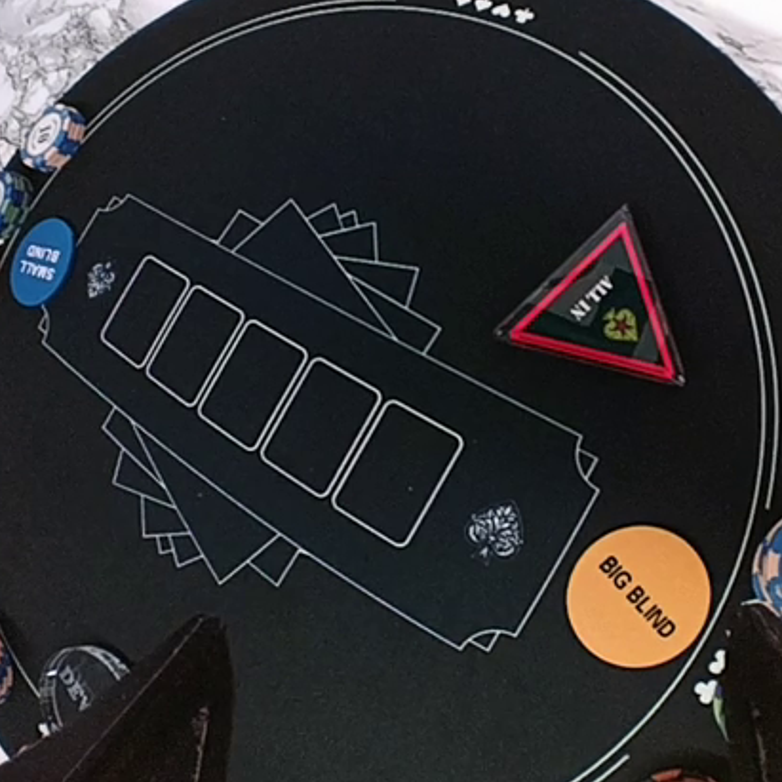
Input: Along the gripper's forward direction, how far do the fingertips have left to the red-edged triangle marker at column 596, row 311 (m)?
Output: That'd be 0.148 metres.
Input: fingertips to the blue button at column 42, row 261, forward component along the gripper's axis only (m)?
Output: Approximately 0.216 metres.
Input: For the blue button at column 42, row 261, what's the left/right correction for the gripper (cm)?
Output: 22.4 centimetres left, more or less.
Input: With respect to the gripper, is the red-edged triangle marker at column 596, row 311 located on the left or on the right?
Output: Looks like right.
